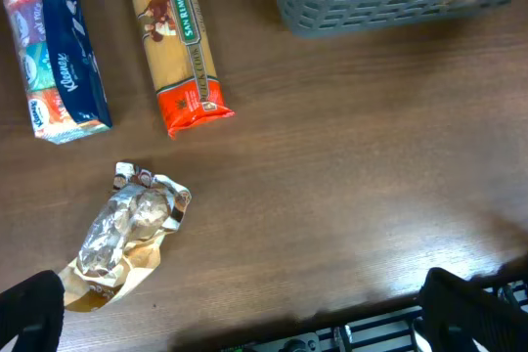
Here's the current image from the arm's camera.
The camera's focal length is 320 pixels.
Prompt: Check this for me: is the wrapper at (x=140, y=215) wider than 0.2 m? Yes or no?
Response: No.

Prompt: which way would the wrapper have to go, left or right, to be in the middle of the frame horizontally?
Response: Right.

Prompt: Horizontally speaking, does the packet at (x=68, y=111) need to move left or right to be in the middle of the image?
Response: Right.

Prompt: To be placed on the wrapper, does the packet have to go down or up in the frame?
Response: Down.

